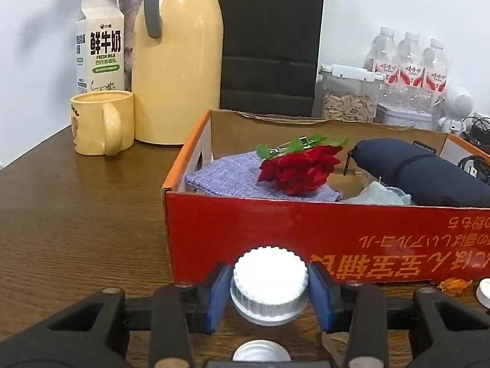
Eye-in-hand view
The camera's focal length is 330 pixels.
If the camera image is displayed rotated a half-turn, which side, right or left, would the ridged white cap near column 268, row 283 be on relative to the yellow mug near column 100, row 116?

left

Suppose a lens blur is added that grows stronger with distance from the camera. Which of the ridged white cap near column 268, row 283 or the yellow mug near column 100, row 116 would be more blurred?

the yellow mug

Would the yellow mug near column 100, row 116 have to move rightward in the picture to reach its centre?

yes

If this photo were turned upside down, which would then appear lower in it: the red artificial flower near column 300, row 172 or the ridged white cap near column 268, row 283?

the red artificial flower

